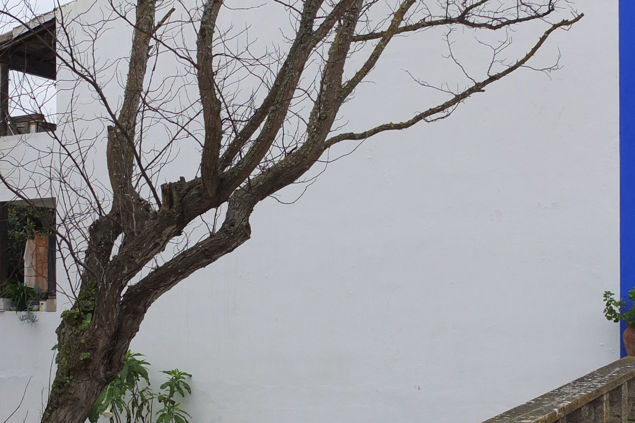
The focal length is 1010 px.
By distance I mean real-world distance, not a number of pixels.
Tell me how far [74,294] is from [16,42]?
3.44m

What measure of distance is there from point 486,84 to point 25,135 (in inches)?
292

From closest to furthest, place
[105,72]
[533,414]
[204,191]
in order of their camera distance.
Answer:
[204,191], [533,414], [105,72]

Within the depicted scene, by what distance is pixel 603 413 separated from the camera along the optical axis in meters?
8.28

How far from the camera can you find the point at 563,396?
7.89 meters

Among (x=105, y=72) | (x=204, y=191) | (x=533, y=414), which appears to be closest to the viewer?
(x=204, y=191)

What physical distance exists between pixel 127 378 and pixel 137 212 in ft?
19.6

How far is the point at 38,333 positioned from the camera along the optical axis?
12693 mm

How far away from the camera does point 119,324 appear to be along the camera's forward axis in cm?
606

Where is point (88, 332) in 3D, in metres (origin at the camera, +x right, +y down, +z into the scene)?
(-1.39, 0.73, 6.05)

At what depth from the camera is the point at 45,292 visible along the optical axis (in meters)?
13.1

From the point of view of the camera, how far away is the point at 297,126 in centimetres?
1112

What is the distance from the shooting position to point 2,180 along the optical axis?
18.8 ft

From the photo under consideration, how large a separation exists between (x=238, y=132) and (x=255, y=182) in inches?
14.1

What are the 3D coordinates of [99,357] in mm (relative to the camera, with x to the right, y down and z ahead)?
(-1328, 886, 6053)

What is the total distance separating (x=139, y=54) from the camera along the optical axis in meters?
6.30

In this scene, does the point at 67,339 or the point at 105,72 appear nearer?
the point at 67,339

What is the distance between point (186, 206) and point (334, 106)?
3.38 feet

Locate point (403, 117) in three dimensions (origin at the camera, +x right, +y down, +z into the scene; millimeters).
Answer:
(967, -1056, 11720)

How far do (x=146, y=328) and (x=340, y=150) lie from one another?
10.7 feet

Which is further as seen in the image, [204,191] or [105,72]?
[105,72]

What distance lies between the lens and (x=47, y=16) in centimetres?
1175
